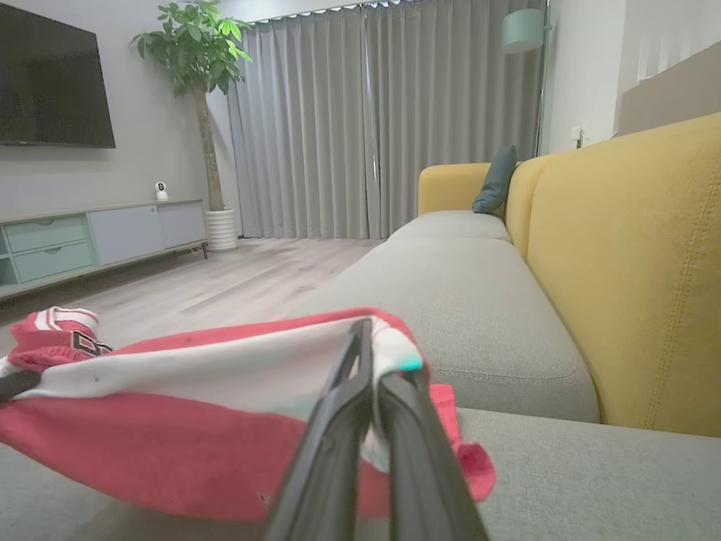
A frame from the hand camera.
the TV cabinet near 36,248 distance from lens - 196 cm
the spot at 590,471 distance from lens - 27 cm
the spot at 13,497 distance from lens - 27 cm
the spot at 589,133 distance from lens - 182 cm
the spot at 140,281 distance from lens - 253 cm
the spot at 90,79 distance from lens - 251 cm
